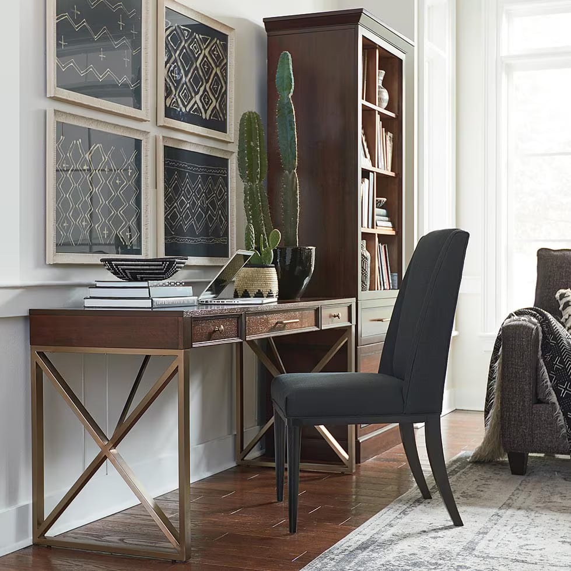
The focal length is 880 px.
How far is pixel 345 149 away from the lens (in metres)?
4.00

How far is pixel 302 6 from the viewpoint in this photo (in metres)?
4.61

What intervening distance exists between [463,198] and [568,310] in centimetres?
188

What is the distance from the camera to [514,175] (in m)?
5.77

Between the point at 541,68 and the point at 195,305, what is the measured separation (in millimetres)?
3661

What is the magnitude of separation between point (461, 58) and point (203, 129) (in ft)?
8.98

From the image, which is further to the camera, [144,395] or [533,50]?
[533,50]

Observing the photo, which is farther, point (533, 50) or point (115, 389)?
point (533, 50)

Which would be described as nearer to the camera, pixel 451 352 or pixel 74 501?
pixel 74 501

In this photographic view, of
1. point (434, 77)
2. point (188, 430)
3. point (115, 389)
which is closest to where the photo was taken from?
point (188, 430)

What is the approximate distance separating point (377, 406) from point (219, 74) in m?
1.75

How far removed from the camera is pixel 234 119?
398cm

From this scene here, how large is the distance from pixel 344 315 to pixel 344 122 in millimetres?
890

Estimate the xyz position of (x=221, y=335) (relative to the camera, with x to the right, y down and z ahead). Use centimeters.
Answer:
(-20, 16, 278)

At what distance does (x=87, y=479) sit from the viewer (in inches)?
109

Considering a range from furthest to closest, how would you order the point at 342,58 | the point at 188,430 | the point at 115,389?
the point at 342,58 → the point at 115,389 → the point at 188,430

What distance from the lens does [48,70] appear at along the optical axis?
9.27ft

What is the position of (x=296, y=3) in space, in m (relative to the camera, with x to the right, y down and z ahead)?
(0.06, -1.45, 4.54)

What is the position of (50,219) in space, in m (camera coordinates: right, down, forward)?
(-0.76, -0.21, 2.85)

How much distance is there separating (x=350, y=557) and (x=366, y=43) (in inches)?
99.6

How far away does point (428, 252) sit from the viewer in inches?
119

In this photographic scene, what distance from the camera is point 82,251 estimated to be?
300 centimetres

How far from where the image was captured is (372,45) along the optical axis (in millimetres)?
4234
